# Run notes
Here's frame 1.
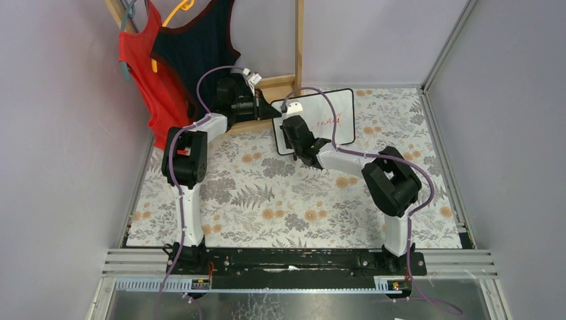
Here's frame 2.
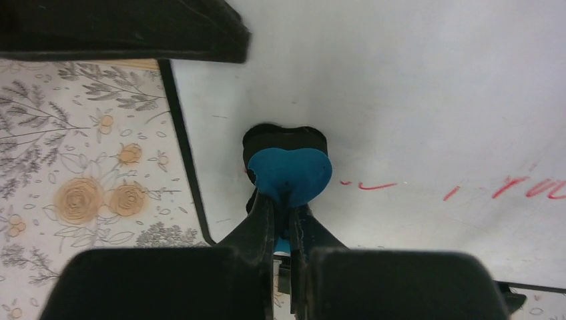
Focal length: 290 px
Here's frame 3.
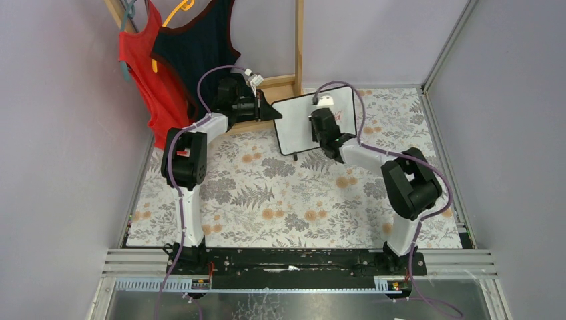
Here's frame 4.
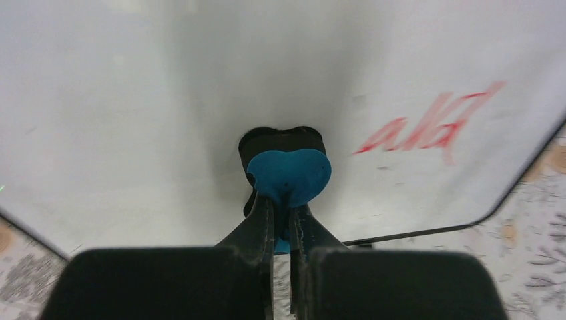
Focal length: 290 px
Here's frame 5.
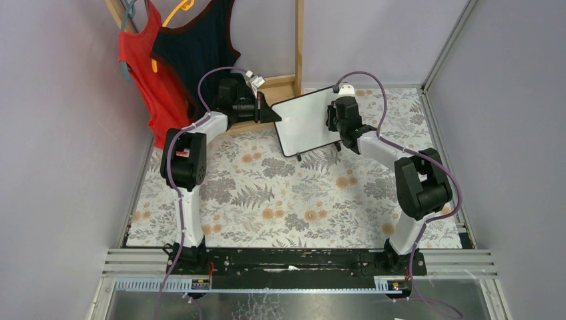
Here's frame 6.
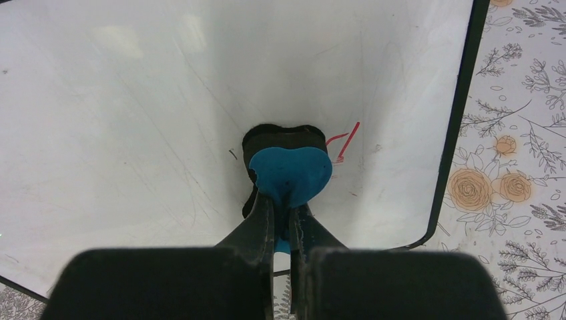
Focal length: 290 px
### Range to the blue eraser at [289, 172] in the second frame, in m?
0.116 metres

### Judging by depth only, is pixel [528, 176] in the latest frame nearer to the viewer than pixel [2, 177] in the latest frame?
No

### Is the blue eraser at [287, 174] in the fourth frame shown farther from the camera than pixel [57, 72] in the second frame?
No

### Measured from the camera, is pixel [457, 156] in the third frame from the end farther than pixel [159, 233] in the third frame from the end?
No

